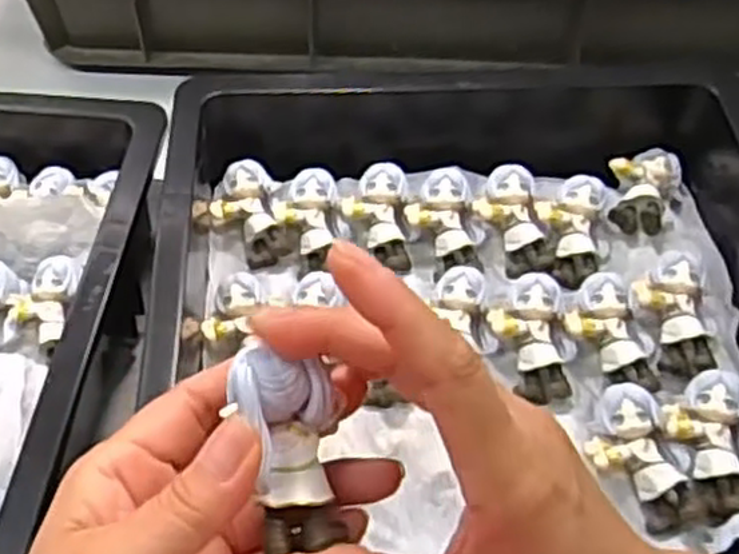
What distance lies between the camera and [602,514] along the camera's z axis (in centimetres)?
27.5

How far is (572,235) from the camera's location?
50.2 centimetres

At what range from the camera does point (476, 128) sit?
0.558m

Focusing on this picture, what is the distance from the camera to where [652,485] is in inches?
16.86

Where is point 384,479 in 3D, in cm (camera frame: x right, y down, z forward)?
(0.3, 6.2, 29.0)

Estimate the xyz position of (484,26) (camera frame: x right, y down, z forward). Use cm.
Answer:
(7.6, -17.0, 60.9)

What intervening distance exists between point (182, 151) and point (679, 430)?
0.271 meters

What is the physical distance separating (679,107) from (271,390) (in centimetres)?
35.3

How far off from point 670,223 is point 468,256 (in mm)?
121

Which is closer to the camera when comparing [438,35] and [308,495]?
[308,495]

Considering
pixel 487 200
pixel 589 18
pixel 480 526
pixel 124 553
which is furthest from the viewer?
pixel 589 18

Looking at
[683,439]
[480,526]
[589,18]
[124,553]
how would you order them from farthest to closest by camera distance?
[589,18] > [683,439] > [480,526] > [124,553]

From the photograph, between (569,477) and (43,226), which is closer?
(569,477)

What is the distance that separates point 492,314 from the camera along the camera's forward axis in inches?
18.58

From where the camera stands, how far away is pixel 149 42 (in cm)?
62.5

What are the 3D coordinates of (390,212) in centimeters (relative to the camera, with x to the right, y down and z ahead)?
(1.1, -3.6, 49.9)

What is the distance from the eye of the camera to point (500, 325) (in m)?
0.468

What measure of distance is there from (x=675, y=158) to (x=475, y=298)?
0.154 m

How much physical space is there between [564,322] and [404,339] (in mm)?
248

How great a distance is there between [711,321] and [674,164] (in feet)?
0.301

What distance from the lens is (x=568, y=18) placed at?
0.595 metres

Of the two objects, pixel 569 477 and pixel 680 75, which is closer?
pixel 569 477

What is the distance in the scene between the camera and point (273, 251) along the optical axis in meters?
0.494
